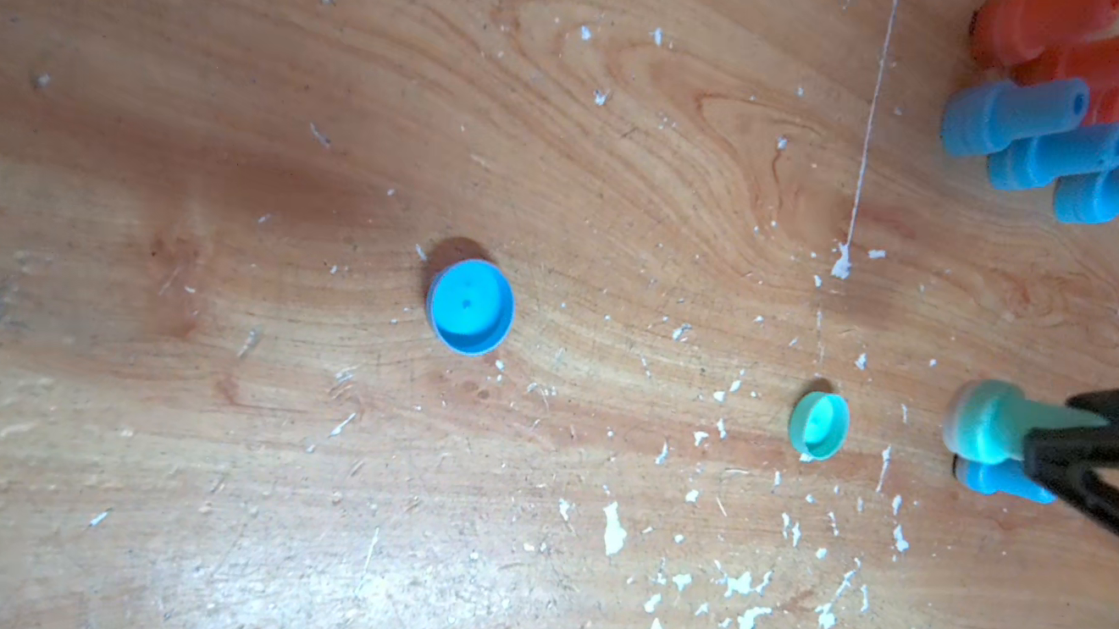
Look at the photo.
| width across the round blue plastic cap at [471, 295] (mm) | 27 |
